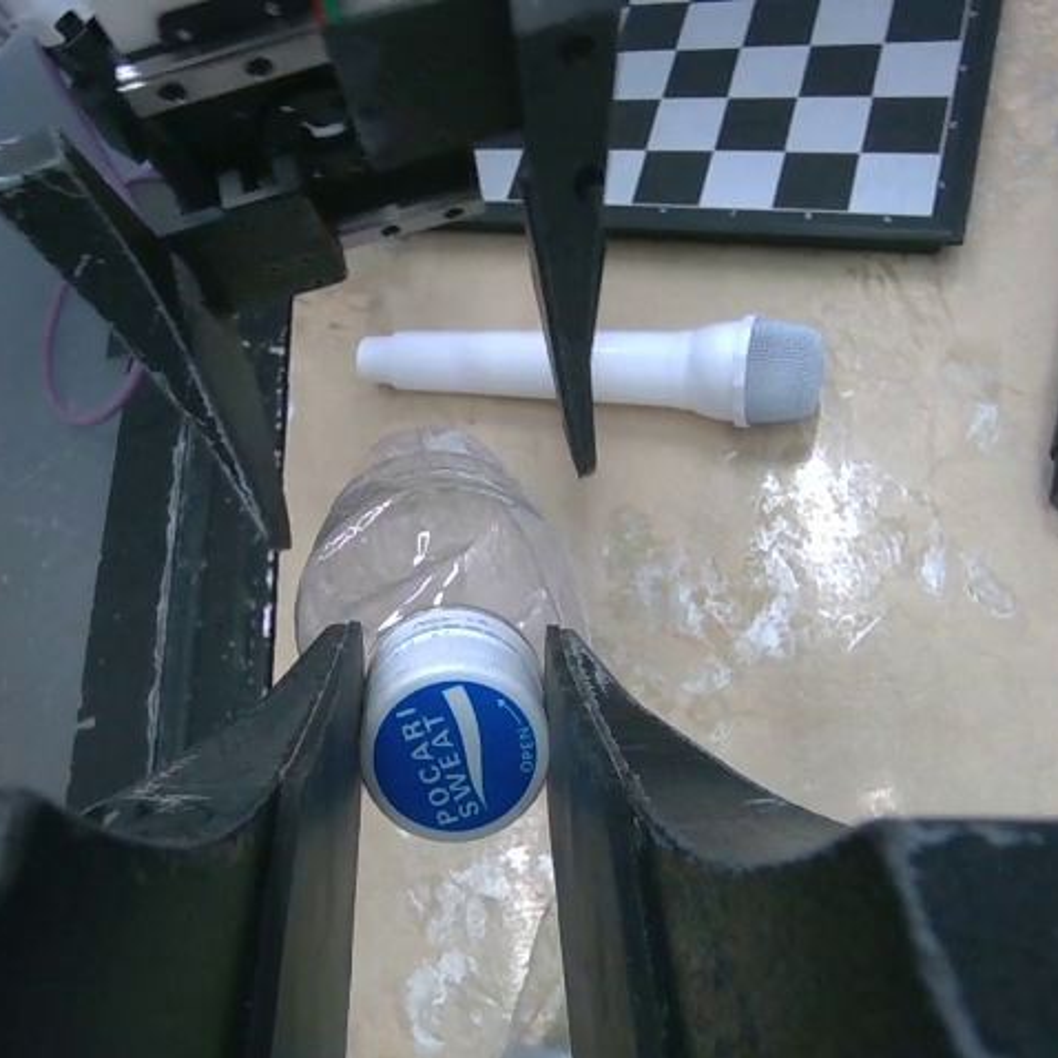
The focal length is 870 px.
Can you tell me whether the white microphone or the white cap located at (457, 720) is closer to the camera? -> the white cap
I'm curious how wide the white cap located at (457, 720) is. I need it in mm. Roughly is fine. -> approx. 27 millimetres
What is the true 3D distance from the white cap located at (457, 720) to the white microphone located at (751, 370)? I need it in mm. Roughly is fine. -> approx. 290 millimetres
